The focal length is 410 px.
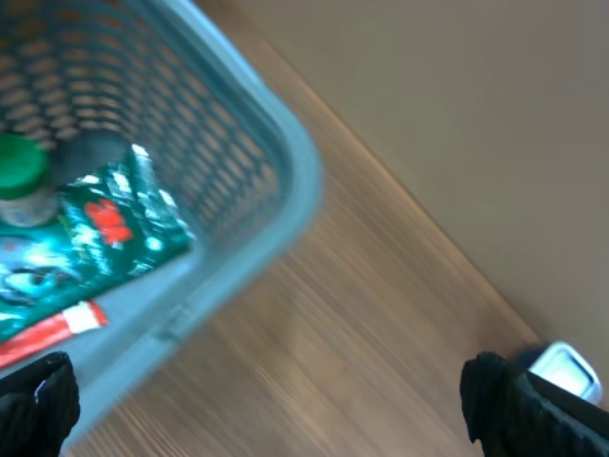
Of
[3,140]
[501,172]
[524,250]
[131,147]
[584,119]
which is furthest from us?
[524,250]

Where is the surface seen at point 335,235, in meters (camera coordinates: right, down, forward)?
(0.046, 0.011, 0.629)

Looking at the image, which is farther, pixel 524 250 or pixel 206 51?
pixel 524 250

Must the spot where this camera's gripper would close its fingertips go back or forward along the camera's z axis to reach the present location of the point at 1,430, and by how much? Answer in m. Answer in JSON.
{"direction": "back", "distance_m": 0.027}

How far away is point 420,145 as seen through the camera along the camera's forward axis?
0.614 metres

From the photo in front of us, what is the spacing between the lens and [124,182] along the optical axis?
0.484m

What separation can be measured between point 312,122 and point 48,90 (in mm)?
390

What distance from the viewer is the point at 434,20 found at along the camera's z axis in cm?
48.1

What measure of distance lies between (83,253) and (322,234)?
0.328 meters

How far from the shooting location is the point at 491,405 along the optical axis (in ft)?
0.301

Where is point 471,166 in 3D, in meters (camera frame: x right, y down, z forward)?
(0.227, -0.084, 0.579)

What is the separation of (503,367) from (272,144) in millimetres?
265

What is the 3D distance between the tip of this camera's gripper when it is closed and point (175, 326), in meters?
0.165

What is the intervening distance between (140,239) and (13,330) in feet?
0.518

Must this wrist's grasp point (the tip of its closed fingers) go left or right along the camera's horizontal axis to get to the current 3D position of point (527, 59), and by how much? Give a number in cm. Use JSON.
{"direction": "right", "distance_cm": 23.9}

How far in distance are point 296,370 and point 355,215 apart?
0.250 m

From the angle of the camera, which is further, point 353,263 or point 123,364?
point 353,263

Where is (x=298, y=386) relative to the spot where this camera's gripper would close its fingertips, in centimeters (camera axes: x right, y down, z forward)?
(-0.1, 17.4, 44.6)

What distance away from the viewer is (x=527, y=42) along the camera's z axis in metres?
0.434

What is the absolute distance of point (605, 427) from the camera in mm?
65

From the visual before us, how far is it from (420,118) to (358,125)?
0.382 ft

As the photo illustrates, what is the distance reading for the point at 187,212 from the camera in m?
0.513

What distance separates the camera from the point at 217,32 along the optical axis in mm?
326

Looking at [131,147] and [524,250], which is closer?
[131,147]

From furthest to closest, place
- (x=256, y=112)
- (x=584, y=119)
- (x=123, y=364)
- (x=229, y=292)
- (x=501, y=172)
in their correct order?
1. (x=501, y=172)
2. (x=584, y=119)
3. (x=256, y=112)
4. (x=229, y=292)
5. (x=123, y=364)

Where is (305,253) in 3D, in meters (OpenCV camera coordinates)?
(0.000, 0.036, 0.602)

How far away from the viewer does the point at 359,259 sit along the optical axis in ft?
2.068
